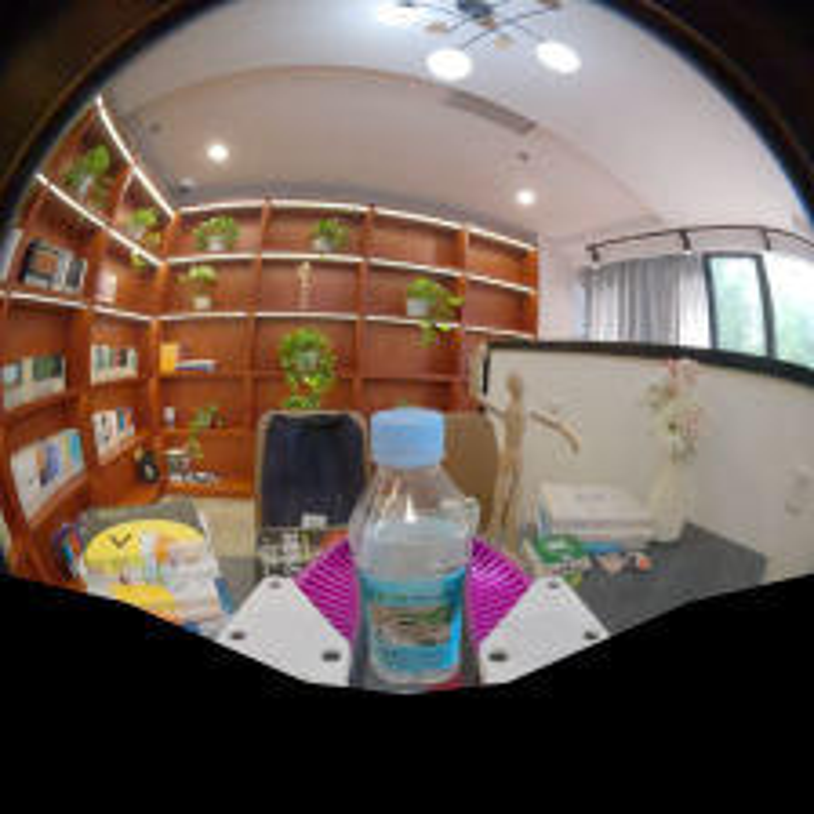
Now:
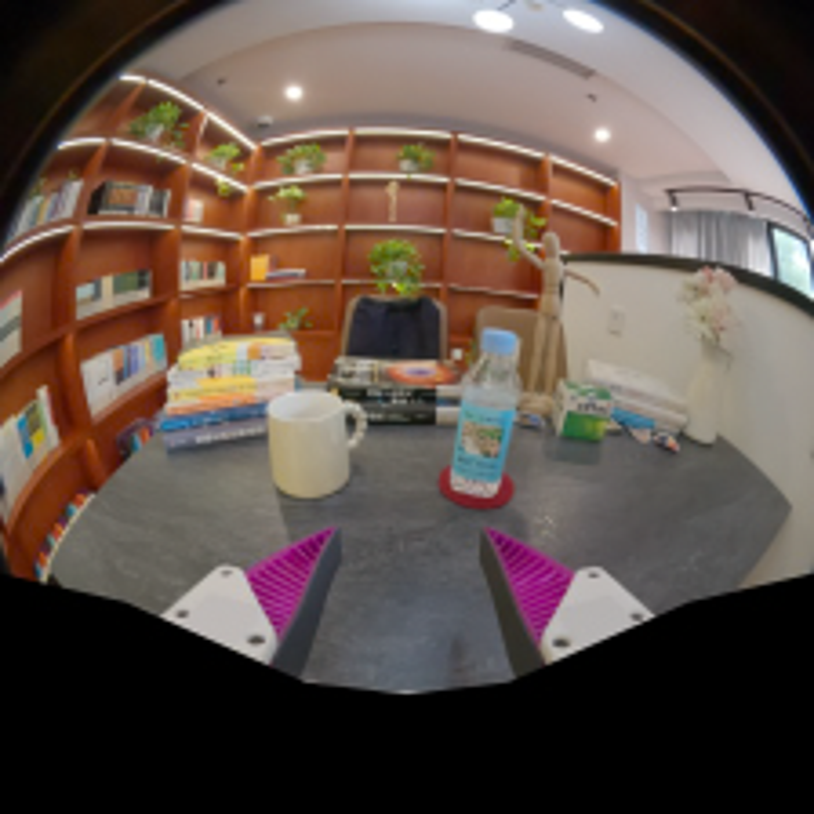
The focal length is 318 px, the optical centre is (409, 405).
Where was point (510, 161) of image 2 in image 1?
[426, 235]
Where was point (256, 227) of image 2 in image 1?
[167, 309]
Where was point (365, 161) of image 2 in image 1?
[278, 239]
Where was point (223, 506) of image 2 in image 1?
out of view
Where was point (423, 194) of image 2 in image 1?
[336, 276]
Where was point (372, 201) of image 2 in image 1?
[283, 284]
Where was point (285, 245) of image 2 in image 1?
[194, 332]
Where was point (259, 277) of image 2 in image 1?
[169, 368]
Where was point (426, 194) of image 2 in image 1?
[339, 276]
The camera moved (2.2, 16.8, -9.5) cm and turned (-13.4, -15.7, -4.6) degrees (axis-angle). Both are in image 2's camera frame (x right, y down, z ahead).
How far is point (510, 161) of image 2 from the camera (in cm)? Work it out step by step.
In image 1: (426, 235)
Lens distortion: too large to triangulate
Depth ≈ 201.3 cm
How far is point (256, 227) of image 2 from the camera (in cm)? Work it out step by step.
In image 1: (167, 309)
Lens distortion: too large to triangulate
Depth ≈ 210.9 cm
